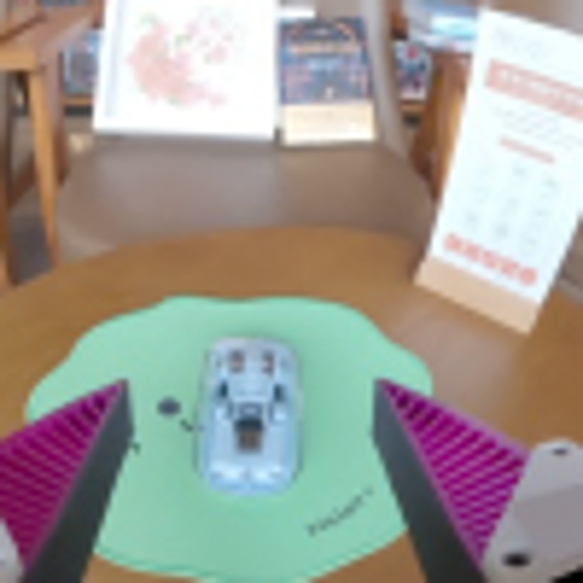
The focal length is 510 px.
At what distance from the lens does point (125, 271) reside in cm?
38.8

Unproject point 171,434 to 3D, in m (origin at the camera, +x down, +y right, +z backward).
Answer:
(0.085, -0.067, -0.285)

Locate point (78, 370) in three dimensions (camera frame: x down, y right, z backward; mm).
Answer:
(55, -136, -310)

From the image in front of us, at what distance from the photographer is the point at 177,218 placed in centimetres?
60.2

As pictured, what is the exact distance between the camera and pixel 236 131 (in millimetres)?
770

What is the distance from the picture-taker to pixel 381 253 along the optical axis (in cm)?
42.8

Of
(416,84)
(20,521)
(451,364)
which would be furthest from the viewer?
(416,84)

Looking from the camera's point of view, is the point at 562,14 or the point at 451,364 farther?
the point at 562,14

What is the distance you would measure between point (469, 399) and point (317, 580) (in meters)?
0.156

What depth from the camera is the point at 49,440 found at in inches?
4.56

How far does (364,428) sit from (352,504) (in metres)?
0.051

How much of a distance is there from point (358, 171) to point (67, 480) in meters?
0.678

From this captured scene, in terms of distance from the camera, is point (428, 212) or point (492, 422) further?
point (428, 212)

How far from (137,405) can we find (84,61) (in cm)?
174.8

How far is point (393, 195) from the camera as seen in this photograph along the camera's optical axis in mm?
682

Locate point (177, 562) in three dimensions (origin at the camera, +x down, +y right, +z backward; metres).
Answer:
(0.140, -0.053, -0.227)

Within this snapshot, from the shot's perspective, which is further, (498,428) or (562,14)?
(562,14)

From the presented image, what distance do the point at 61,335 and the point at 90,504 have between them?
0.249m

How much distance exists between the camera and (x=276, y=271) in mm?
404

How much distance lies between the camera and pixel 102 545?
0.227 metres

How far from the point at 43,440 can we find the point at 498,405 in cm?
28.6

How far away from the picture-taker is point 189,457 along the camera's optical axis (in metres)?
0.275

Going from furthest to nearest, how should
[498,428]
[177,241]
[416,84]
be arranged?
[416,84], [177,241], [498,428]
